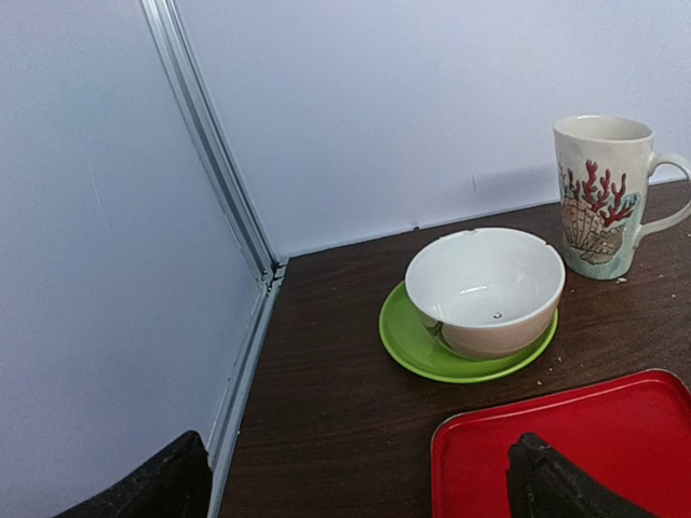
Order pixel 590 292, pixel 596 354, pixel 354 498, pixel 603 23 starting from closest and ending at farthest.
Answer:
1. pixel 354 498
2. pixel 596 354
3. pixel 590 292
4. pixel 603 23

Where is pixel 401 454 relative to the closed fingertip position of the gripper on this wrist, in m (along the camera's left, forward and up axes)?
(-0.030, 0.128, -0.071)

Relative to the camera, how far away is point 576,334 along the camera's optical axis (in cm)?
25.6

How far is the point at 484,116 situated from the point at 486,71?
5.8 centimetres

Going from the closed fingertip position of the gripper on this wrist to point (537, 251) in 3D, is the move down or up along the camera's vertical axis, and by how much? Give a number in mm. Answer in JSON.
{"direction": "up", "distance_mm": 67}

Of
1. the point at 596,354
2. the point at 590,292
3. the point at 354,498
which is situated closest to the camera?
the point at 354,498

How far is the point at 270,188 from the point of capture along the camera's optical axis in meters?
0.481

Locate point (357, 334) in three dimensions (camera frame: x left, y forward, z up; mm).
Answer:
(-3, 335, -60)

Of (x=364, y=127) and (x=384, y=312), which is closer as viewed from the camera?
(x=384, y=312)

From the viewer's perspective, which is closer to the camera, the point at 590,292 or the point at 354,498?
the point at 354,498

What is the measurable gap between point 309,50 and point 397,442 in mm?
422

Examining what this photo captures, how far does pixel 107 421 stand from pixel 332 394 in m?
0.177

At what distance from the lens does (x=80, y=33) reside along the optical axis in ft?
0.700

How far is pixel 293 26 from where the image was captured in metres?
0.366

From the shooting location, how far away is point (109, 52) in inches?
10.05

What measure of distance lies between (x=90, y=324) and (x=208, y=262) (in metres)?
0.198

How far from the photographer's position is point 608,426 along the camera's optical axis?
0.184 metres

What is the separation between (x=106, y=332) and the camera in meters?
0.225

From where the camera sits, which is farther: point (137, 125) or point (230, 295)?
point (230, 295)

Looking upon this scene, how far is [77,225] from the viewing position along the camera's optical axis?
21.5cm

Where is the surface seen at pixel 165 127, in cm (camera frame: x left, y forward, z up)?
(21.2, 35.0, 16.0)

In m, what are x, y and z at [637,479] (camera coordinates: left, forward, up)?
(-0.171, 0.147, -0.126)

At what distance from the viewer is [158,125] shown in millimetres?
337

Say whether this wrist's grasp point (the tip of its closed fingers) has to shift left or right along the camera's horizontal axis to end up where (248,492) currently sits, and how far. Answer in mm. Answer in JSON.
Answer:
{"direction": "left", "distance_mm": 77}

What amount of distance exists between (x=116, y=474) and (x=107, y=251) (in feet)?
0.557

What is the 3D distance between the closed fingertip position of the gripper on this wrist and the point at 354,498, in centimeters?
14.3

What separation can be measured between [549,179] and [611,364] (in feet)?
1.021
